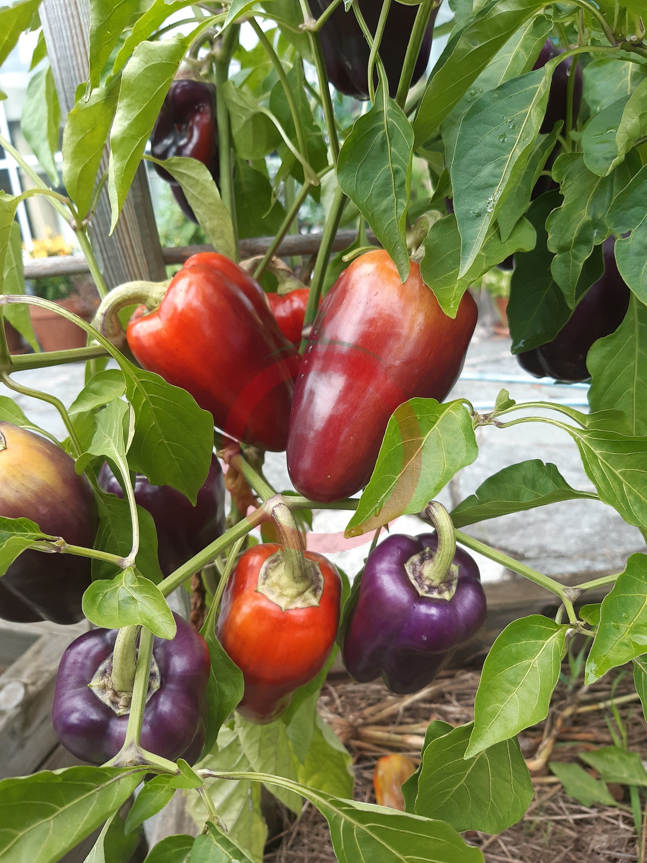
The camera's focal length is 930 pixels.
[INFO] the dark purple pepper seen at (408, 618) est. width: 0.054m
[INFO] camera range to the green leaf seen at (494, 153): 0.339m
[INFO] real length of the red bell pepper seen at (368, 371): 0.112m
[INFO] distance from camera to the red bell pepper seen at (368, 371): 0.406m
